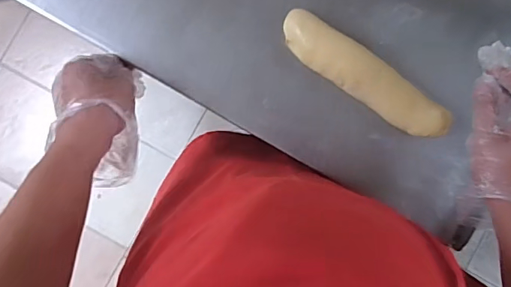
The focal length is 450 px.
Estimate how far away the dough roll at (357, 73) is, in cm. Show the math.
Edge pixels: (283, 19), (447, 132)
Physical size ≈ 23.6 cm
Size in pixels = √((447 - 283)² + (132 - 19)²) = 199 px
Distance from the camera = focal length · physical size / size in pixels = 450 · 23.6 / 199 = 53.4 cm
